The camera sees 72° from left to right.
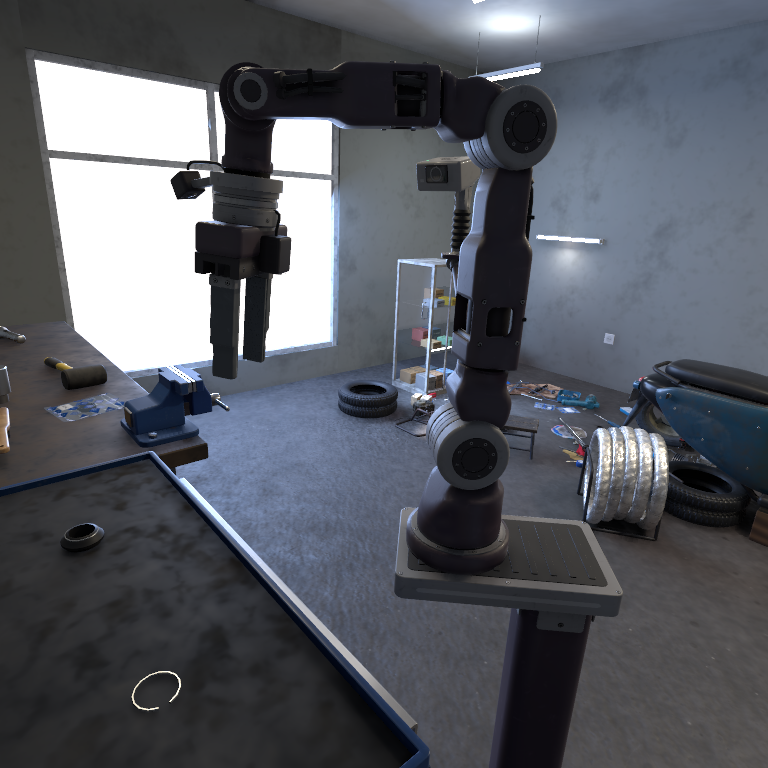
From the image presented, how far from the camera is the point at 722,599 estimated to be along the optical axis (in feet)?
6.66

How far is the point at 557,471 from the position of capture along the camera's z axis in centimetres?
299.6

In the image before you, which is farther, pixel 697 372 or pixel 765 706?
pixel 697 372

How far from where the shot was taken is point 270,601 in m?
0.58

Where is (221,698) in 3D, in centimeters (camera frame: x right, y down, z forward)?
(-14.5, 28.1, 46.8)

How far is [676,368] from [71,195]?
346.0cm

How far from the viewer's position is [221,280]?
1.665 feet

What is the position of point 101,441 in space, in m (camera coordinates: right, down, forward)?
(-0.611, 0.124, 1.135)

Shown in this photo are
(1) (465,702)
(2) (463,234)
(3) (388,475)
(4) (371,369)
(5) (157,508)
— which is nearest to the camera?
(5) (157,508)

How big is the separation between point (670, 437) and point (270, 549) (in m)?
2.60

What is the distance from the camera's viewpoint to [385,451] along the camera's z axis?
315.5 centimetres

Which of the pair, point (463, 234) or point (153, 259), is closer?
point (463, 234)

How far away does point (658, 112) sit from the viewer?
3.84 metres

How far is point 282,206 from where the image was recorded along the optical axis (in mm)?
3942

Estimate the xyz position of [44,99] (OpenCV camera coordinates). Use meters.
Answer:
(-1.858, -1.557, 2.870)

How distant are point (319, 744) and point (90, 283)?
11.322ft

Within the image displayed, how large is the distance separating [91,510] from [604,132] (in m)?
4.59

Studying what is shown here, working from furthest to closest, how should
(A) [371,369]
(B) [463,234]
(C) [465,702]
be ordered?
(A) [371,369] > (C) [465,702] > (B) [463,234]

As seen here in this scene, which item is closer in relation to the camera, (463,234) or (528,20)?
(463,234)

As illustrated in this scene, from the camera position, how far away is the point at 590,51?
4052 millimetres

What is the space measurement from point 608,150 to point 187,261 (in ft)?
10.95

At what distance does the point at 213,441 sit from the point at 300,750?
2932 mm

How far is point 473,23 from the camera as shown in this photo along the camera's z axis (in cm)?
355.8
